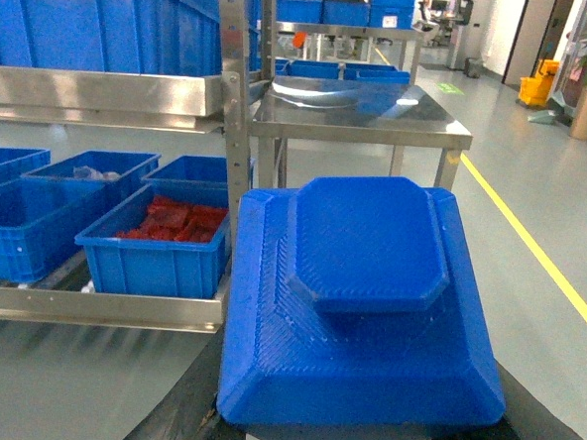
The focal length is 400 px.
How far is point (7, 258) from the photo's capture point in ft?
3.498

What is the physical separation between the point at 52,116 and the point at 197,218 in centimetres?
59.1

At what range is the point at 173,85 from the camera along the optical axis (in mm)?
757

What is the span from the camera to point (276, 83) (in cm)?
140.8

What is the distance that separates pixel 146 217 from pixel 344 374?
1.404 meters

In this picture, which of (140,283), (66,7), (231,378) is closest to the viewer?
(231,378)

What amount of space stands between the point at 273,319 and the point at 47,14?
2.872 ft

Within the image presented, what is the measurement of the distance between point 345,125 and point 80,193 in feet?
3.186

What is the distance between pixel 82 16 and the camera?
72.6cm

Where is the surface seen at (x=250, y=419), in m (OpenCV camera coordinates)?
(-0.007, 0.033, 0.065)

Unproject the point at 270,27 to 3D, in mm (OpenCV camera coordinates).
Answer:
(-80, -667, 1404)

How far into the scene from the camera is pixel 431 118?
3.610ft

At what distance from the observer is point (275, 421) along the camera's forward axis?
0.066 meters

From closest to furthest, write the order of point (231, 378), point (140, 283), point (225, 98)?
point (231, 378) → point (225, 98) → point (140, 283)

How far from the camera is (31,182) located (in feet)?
4.651

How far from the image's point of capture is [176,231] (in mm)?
1264

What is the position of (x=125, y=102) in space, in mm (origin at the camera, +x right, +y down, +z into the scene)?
(-316, -221, 771)

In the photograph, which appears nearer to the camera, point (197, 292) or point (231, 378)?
point (231, 378)

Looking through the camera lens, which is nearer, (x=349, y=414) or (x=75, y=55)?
(x=349, y=414)

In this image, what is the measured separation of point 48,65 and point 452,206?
89.0cm

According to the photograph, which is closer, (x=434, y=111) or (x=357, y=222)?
(x=357, y=222)

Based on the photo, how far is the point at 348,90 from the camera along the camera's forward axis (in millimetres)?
1368

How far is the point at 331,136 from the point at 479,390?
38.01 inches
